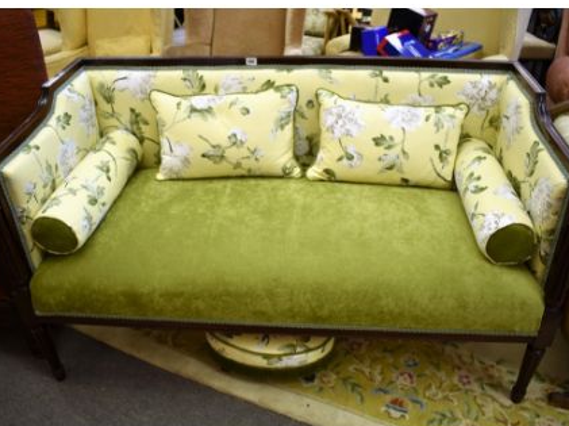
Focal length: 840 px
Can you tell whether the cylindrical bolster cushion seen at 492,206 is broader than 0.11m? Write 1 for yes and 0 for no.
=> 1
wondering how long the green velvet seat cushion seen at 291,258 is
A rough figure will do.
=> Somewhere around 1.2m.
